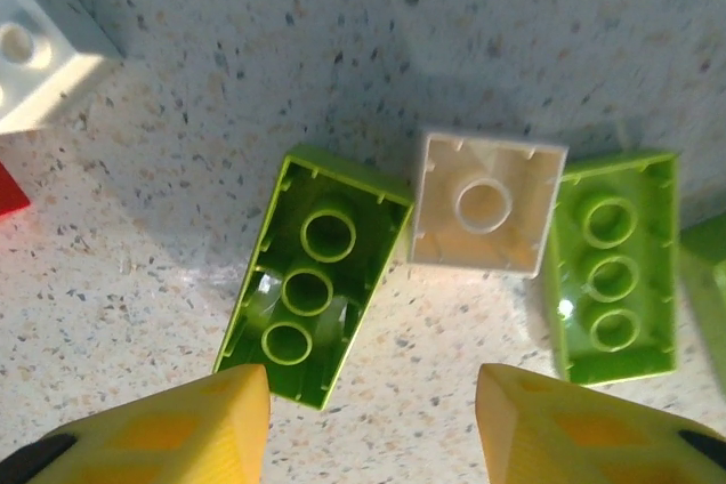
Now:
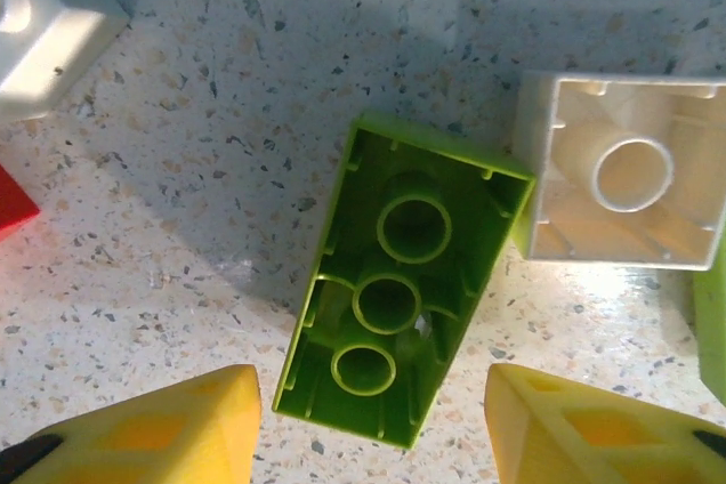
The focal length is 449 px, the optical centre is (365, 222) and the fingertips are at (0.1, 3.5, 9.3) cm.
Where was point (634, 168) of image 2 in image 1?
[486, 202]
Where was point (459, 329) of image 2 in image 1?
[359, 313]
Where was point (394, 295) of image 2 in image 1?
[313, 286]
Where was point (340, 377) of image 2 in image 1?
[268, 348]
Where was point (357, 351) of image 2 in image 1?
[282, 328]
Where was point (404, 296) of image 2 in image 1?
[321, 287]
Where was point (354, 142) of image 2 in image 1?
[287, 168]
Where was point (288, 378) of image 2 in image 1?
[227, 347]
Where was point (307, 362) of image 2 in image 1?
[245, 338]
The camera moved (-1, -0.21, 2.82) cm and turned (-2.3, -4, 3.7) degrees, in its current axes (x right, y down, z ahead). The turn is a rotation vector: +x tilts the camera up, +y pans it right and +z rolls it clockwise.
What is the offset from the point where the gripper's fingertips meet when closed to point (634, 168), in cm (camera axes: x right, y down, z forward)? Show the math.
In image 1: (486, 202)
Lens distortion: small
With the camera's turn undone = (486, 202) rotated by (2.3, 4, -3.7) degrees = (519, 174)
Disparity in x = 519 − 634 = -115 px
Pixels from centre = 519 − 365 = 154 px
Depth = (focal length × move right − pixels from centre × move ahead) / disparity = (449 × (-1) − 154 × 2.82) / (-115) = (-449 − 434.28) / (-115) = -883.28 / (-115) = 7.7 cm
Right of the camera = (x − centre x) × depth / focal length = (634 − 365) × 7.7 / 449 = 4.6 cm
Down from the camera = (y − centre y) × depth / focal length = (168 − 222) × 7.7 / 449 = -0.9 cm
From the fingertips = (right, down, depth) − fingertips = (4.6, -0.9, 7.7) − (0.1, 3.5, 9.3) = (4.5, -4.4, -1.6) cm
Is that point where the fingertips would close? no
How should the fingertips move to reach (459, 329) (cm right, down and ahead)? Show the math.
In image 1: (359, 313)
Lens distortion: small
With the camera's turn undone = (359, 313) rotated by (2.3, 4, -3.7) degrees = (396, 294)
Disparity in x = 396 − 459 = -63 px
Pixels from centre = 396 − 365 = 31 px
Depth = (focal length × move right − pixels from centre × move ahead) / disparity = (449 × (-1) − 31 × 2.82) / (-63) = (-449 − 87.42) / (-63) = -536.42 / (-63) = 8.5 cm
Right of the camera = (x − centre x) × depth / focal length = (459 − 365) × 8.5 / 449 = 1.8 cm
Down from the camera = (y − centre y) × depth / focal length = (329 − 222) × 8.5 / 449 = 2.0 cm
From the fingertips = (right, down, depth) − fingertips = (1.8, 2.0, 8.5) − (0.1, 3.5, 9.3) = (1.7, -1.5, -0.8) cm
Is that point where the fingertips would close? maybe
